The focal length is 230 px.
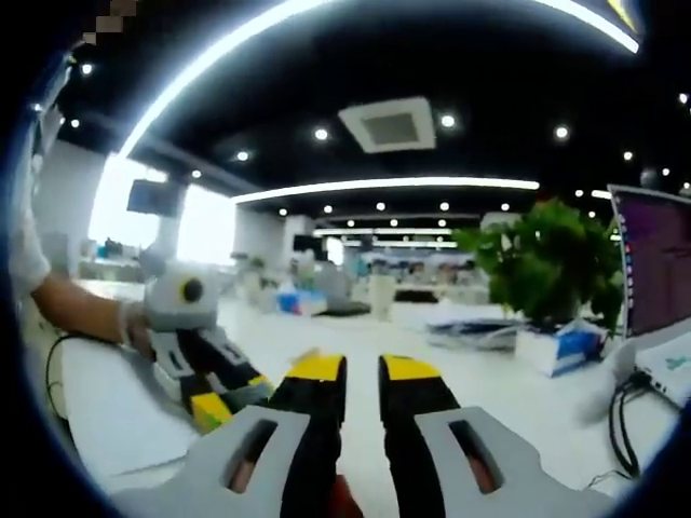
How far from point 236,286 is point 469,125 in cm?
316.3

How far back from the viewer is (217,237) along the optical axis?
4.598 meters

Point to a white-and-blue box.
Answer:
(556, 351)

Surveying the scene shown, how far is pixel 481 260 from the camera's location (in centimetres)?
36.5

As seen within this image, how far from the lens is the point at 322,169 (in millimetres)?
4161

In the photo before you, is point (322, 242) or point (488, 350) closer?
point (488, 350)

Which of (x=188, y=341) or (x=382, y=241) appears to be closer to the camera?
(x=188, y=341)

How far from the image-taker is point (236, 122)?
8.627ft

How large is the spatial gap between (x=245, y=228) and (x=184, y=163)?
7.855ft

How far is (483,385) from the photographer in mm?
214

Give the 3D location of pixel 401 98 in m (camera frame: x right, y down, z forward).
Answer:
(0.445, -1.593, 1.995)

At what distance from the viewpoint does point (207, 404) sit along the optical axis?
4.01 inches

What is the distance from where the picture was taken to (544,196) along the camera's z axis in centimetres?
373.7

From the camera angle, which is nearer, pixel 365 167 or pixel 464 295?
pixel 464 295

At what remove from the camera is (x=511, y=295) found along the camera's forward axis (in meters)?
0.312

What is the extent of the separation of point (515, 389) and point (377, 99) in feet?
8.638

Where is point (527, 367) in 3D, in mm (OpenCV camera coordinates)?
(248, 172, 237)

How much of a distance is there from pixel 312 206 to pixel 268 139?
9.641 ft
